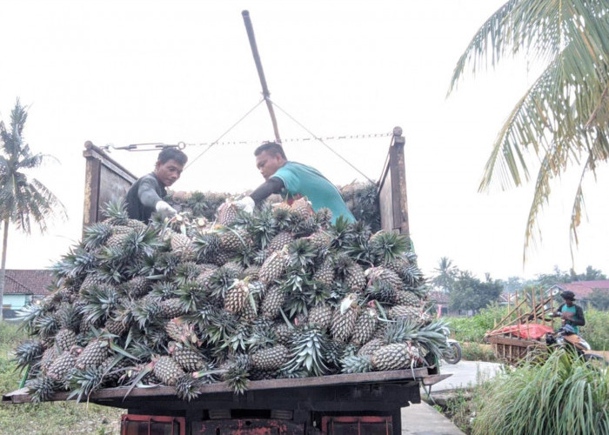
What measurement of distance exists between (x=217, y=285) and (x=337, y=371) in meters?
0.74

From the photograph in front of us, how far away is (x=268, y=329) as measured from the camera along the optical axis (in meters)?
2.32

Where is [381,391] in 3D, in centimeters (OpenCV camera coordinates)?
(36, 82, 226)

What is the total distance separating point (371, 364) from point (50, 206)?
879 inches

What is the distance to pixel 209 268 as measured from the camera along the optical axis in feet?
8.79

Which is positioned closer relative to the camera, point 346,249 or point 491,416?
point 346,249

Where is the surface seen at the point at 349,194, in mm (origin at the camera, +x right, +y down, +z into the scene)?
(449, -231, 4816)

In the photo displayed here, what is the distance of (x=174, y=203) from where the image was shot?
15.4ft

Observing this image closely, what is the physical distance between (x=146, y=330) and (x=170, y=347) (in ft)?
0.74

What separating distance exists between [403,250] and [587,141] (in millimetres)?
4104

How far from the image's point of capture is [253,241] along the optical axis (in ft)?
9.33

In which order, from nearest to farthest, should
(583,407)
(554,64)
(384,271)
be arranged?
(384,271)
(583,407)
(554,64)

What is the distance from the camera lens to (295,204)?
314cm

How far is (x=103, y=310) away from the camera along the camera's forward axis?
99.0 inches

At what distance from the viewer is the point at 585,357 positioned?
7.85 metres

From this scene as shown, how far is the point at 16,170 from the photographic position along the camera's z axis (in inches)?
797

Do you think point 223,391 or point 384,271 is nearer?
point 223,391

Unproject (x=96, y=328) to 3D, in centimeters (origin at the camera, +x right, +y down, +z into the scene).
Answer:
(-109, 58, 252)

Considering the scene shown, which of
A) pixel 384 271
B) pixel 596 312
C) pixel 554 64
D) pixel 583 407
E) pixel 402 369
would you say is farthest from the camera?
pixel 596 312

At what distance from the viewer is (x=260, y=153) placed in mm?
4262

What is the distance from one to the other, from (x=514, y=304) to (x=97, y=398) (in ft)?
44.4

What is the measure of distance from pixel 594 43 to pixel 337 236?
332 centimetres

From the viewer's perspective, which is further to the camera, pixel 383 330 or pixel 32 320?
pixel 32 320
